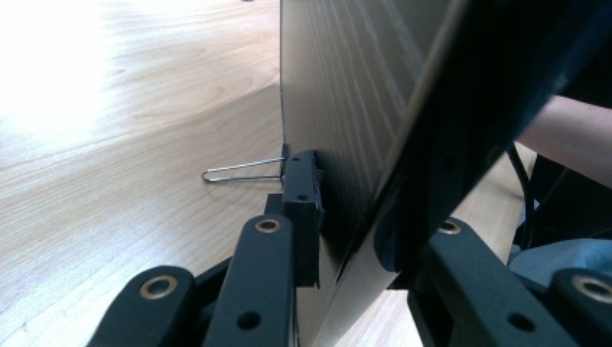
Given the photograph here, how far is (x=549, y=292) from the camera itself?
0.197 ft

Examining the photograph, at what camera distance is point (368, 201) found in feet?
0.198

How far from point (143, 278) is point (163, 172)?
21.2 cm

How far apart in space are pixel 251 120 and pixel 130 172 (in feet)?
0.420

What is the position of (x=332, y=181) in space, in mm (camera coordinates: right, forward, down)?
(7, 88, 2)

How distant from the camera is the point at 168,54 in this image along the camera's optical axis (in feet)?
1.115

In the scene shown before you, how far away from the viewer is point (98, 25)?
32.5cm

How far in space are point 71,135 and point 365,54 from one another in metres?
0.267

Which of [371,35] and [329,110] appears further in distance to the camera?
[329,110]

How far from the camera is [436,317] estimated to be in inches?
2.70

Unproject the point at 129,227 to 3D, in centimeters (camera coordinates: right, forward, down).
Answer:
(-12.5, 22.0, 3.8)

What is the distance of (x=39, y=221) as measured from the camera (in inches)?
7.92

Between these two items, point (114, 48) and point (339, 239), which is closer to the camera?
point (339, 239)

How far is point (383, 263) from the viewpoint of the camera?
71mm

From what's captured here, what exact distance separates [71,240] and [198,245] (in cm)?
7.9

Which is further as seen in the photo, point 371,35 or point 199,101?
point 199,101

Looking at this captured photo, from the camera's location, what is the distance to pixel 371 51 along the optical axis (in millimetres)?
61
